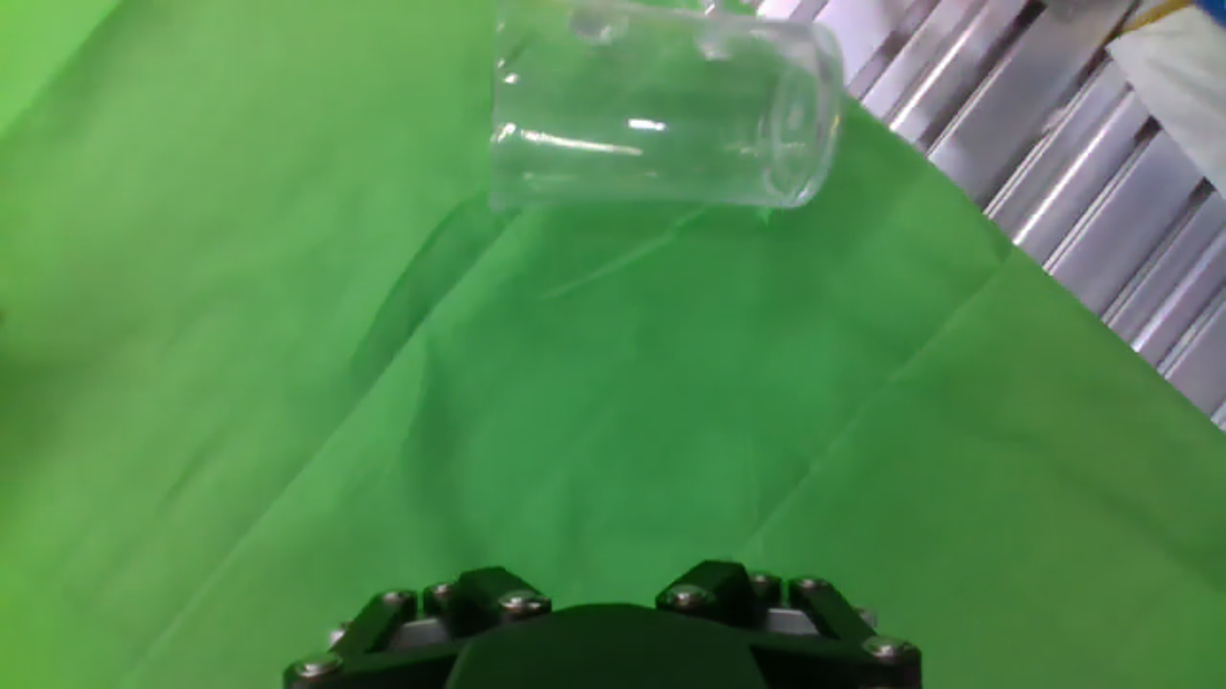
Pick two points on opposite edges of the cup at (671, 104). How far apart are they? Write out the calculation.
Real size: about 14.3 cm
Edges: (495, 104), (840, 104)
Size in pixels = 840 - 495 = 345 px
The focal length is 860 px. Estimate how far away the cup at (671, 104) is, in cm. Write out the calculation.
Depth = focal length * real size / size in pixels = 860 * 14.3 / 345 = 35.6 cm
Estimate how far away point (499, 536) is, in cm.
38.2
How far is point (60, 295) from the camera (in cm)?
35.3
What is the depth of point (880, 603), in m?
0.400
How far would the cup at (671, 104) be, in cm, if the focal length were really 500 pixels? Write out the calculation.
Depth = focal length * real size / size in pixels = 500 * 14.3 / 345 = 20.7 cm
